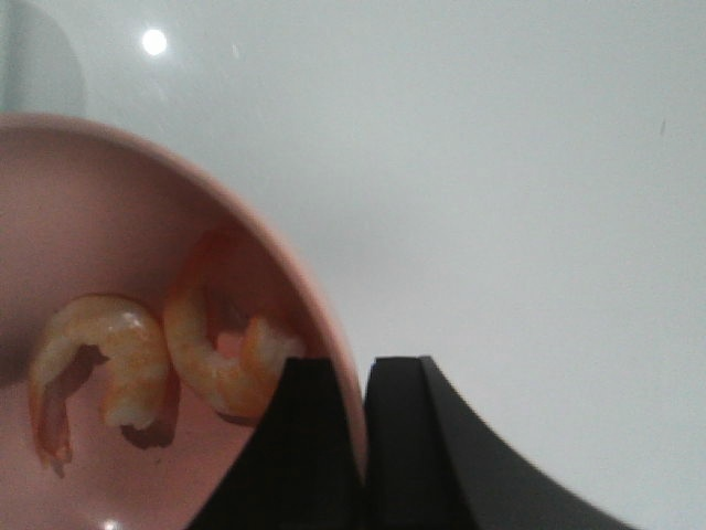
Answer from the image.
What's the z-distance of the spot at 125,207 from the camera? Answer in centimeters. Reply in plain English.
Along the camera's viewing axis, the spot at 125,207 is 13.9 cm out.
What's the z-distance of the spot at 169,87 from the camera? Answer in centimeters. Reply in plain English.
Along the camera's viewing axis, the spot at 169,87 is 26.2 cm out.
What's the z-distance of the spot at 303,117 from the camera? Answer in centimeters. Reply in plain English.
Along the camera's viewing axis, the spot at 303,117 is 26.6 cm out.
What's the z-distance of the spot at 211,48 from the camera? Answer in centimeters. Reply in plain English.
Along the camera's viewing axis, the spot at 211,48 is 26.6 cm out.
What's the z-distance of the spot at 191,476 from the camera? Answer in centimeters. Reply in plain English.
Along the camera's viewing axis, the spot at 191,476 is 15.3 cm out.
What's the z-distance of the spot at 281,139 from the camera? Answer in centimeters. Reply in plain English.
Along the camera's viewing axis, the spot at 281,139 is 26.4 cm out.
Camera distance of the spot at 665,225? Answer in centimeters. Reply in plain English.
Relative to the camera, the spot at 665,225 sits at a depth of 27.5 cm.
